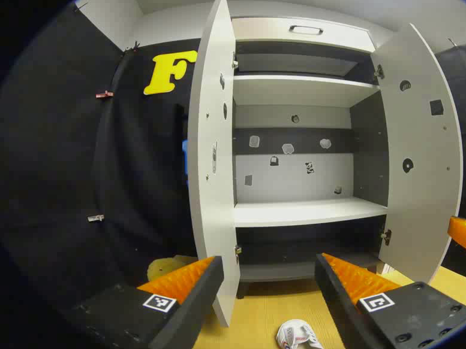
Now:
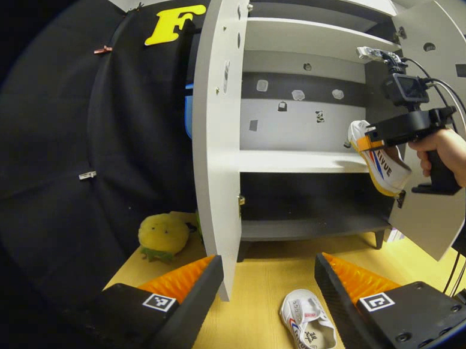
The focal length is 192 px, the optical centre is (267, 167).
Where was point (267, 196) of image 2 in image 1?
[263, 245]
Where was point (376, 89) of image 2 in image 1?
[361, 134]
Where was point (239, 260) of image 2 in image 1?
[239, 297]
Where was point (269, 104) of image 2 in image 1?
[262, 159]
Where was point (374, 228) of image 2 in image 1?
[366, 265]
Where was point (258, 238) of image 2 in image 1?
[256, 279]
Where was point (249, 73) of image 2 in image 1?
[240, 129]
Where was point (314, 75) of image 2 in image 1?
[302, 127]
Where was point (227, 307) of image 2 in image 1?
[226, 333]
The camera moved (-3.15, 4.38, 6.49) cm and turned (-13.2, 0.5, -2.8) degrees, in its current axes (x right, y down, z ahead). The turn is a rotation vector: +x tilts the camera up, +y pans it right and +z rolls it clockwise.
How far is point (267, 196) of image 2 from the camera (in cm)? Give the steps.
Match in image 1: (263, 245)
Lens distortion: too large to triangulate
Estimated depth: about 69.4 cm
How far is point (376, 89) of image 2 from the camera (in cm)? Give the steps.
Match in image 1: (361, 134)
Lens distortion: too large to triangulate
Estimated depth: about 57.7 cm
